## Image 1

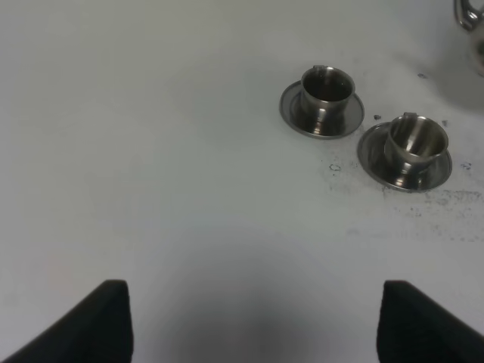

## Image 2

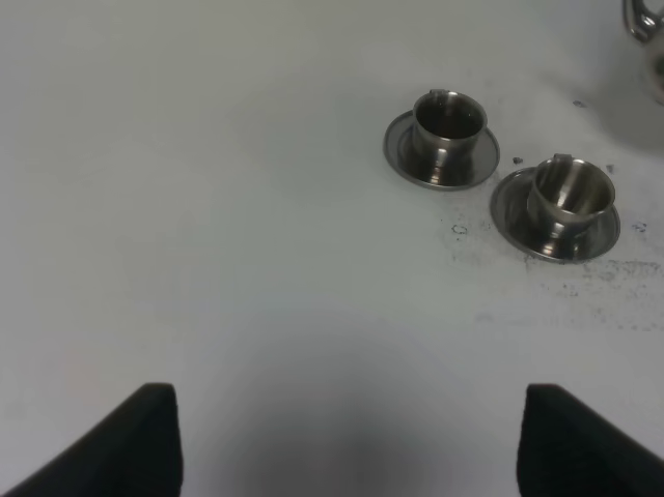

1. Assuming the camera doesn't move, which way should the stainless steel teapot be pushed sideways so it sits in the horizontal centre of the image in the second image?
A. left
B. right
A
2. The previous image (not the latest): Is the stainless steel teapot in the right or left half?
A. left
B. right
B
